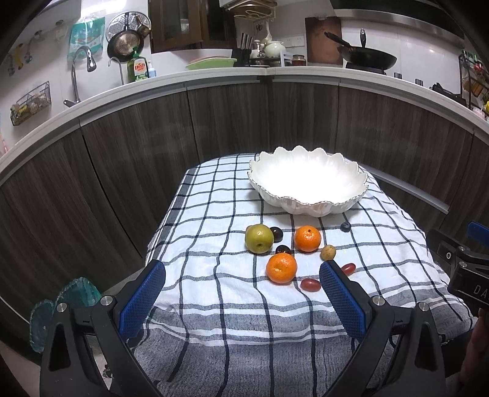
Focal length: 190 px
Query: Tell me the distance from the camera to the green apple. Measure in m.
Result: 0.288
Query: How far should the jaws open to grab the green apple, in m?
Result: 0.047
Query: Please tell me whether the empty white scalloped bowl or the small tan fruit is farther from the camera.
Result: empty white scalloped bowl
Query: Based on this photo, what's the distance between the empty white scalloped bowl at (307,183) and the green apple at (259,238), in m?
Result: 0.259
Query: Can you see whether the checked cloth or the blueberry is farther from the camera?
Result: checked cloth
